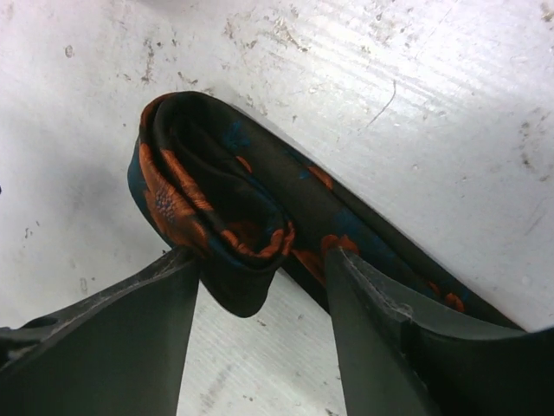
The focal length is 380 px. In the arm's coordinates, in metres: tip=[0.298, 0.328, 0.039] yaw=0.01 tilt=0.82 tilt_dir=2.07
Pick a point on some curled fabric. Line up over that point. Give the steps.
Curled fabric: at (236, 199)
Where the gripper would land: (260, 253)
Gap right in the image: about -0.013 m
Gap up in the image: about 0.020 m
Image right, in the arm's axes = (cos(yaw), sin(yaw)) = (cos(0.01), sin(0.01)) = (1.000, 0.010)
Image up, in the arm's axes = (-sin(yaw), cos(yaw)) = (-0.010, 1.000)
Move = gap right * image right + gap up * image up = -0.013 * (1.000, 0.010) + 0.020 * (-0.010, 1.000) = (-0.013, 0.020) m
New position = tip + move = (0.298, 0.328) + (-0.013, 0.020) = (0.285, 0.348) m
Distance to move = sqrt((-0.013)^2 + 0.020^2) = 0.024 m
Lined up already (within 0.02 m)? 0.024 >= 0.02, so no
